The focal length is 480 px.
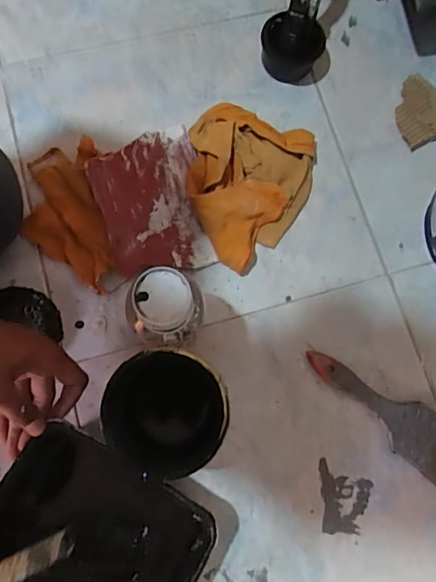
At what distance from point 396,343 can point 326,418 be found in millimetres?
124

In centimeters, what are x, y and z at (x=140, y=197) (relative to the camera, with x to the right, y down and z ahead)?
(-9.0, -10.9, 55.8)

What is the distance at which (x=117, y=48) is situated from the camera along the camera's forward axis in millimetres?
633

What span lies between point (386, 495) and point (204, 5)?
657 mm

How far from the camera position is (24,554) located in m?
0.46

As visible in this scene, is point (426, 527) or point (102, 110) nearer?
point (426, 527)

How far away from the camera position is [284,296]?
22.75 inches

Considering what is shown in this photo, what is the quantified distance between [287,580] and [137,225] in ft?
1.36

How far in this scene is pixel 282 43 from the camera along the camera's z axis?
606mm

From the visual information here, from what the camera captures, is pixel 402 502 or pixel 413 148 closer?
pixel 402 502

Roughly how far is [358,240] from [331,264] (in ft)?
0.16

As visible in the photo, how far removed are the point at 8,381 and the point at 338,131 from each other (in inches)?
19.46

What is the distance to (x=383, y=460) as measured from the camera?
54.2 cm

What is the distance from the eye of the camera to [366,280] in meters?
0.59

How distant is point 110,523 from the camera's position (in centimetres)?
51.5

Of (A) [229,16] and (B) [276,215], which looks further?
(A) [229,16]

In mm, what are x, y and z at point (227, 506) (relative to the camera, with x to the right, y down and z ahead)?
(11, 232, 530)

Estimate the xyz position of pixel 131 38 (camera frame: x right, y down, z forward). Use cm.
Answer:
(-11.8, -34.3, 63.8)

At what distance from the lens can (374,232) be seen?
1.964 ft

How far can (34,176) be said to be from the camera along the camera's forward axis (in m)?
0.58

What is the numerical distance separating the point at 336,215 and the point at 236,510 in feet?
1.20
